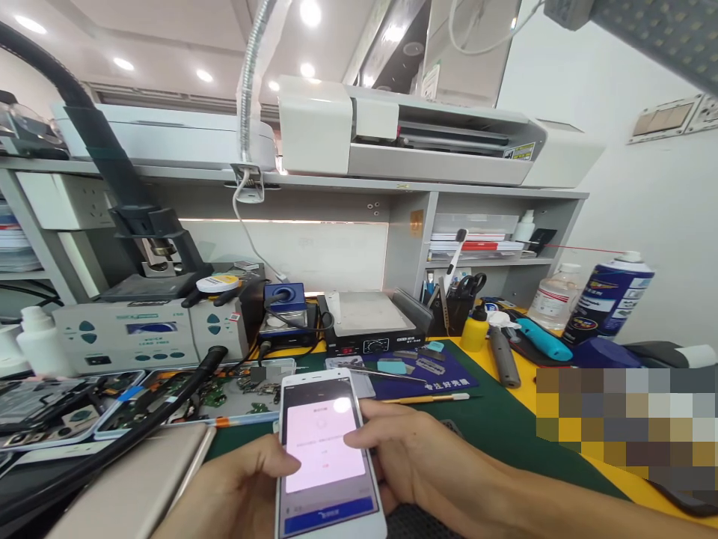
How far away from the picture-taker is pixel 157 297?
0.303 meters

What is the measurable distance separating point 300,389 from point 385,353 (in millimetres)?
179

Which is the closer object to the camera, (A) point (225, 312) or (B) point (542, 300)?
(A) point (225, 312)

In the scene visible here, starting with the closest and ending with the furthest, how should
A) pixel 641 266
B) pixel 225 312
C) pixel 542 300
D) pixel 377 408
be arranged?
pixel 377 408, pixel 225 312, pixel 641 266, pixel 542 300

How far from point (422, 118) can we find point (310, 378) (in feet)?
1.976

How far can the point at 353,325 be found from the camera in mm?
380

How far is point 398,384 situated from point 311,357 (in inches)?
5.63

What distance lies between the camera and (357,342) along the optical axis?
362mm

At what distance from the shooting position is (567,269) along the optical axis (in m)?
0.450

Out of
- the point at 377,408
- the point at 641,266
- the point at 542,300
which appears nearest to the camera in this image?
the point at 377,408

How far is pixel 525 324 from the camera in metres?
0.437

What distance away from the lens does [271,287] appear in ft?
1.410

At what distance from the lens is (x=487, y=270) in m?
0.611

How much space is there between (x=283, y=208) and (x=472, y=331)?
0.488 metres

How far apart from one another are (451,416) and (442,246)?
321 millimetres

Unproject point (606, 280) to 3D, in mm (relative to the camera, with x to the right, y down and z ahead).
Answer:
(384, 22, 365)

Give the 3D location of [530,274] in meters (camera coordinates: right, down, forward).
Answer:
(0.411, 0.017, 0.567)

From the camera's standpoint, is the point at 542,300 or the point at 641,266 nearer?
the point at 641,266

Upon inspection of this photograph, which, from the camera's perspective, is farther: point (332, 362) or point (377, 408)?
point (332, 362)

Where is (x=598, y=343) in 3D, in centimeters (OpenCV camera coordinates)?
(35.5, 14.5, 34.9)

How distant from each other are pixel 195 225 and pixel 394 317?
1.521ft

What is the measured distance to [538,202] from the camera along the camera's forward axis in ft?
1.681

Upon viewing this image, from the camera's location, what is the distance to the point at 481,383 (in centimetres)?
32.3
